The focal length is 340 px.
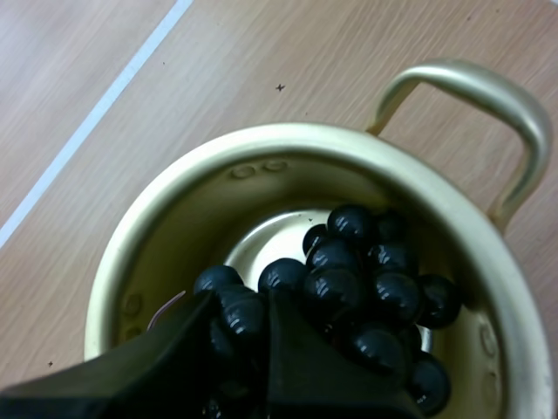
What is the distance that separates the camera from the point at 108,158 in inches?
9.43

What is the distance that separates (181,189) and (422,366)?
4.29 inches

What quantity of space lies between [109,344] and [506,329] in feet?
0.48

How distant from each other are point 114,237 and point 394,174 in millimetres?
116

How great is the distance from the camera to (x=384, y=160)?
113 millimetres

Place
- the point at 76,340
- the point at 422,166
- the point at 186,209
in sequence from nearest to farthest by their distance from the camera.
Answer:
the point at 422,166 → the point at 186,209 → the point at 76,340

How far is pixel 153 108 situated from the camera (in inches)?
9.21

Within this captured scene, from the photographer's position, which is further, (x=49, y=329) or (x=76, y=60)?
(x=76, y=60)

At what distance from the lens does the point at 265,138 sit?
0.13 m

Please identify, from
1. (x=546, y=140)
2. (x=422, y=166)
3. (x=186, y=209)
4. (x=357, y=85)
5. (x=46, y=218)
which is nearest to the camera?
(x=546, y=140)

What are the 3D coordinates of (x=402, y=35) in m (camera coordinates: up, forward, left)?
(0.100, 0.189, -0.069)

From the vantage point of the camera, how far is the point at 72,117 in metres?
0.25

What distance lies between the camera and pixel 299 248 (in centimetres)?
18.9

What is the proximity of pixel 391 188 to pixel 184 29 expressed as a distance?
0.20 meters

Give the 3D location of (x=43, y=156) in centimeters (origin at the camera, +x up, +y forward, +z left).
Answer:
(4.3, 25.8, 18.4)

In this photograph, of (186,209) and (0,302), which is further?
(0,302)

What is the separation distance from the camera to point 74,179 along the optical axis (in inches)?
9.67

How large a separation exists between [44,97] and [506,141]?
322mm

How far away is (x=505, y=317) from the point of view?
9.7 cm

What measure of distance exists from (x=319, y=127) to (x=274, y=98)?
0.316ft

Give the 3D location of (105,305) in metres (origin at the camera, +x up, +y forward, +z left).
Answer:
(-0.040, 0.142, 0.075)

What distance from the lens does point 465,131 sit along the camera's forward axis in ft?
0.57

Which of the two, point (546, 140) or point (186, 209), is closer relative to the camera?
point (546, 140)
